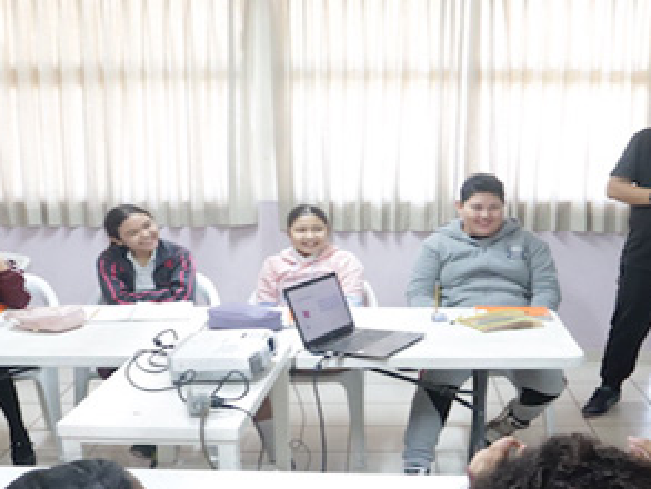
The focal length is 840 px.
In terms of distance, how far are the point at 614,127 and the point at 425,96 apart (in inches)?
42.4

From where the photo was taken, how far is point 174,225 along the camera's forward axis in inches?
199

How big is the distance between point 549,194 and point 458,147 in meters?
0.59

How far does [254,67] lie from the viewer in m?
4.94

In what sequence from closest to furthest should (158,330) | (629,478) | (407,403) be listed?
(629,478) < (158,330) < (407,403)

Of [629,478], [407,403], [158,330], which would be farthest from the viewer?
[407,403]

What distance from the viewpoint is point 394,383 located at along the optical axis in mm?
4682

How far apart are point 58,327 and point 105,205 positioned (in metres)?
1.95

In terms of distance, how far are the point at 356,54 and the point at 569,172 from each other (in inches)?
54.1

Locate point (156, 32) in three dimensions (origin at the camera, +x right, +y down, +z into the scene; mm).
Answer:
(-913, -1159, 4904)

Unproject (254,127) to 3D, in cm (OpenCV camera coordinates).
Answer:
(-39, -66, 501)

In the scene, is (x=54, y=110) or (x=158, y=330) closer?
(x=158, y=330)

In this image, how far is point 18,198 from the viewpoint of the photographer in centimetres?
513

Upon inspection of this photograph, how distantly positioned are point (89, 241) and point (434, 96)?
2186 mm

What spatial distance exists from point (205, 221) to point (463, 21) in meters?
1.85

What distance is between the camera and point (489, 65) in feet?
15.5

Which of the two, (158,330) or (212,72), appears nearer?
(158,330)

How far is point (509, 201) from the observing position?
4.81m

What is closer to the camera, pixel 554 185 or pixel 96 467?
pixel 96 467

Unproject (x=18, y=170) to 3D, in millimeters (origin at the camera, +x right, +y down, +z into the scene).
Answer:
(-1742, -411, 5102)

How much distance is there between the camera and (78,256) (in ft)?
17.0

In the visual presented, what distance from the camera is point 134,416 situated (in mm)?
2253

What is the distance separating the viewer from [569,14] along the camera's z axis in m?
4.62
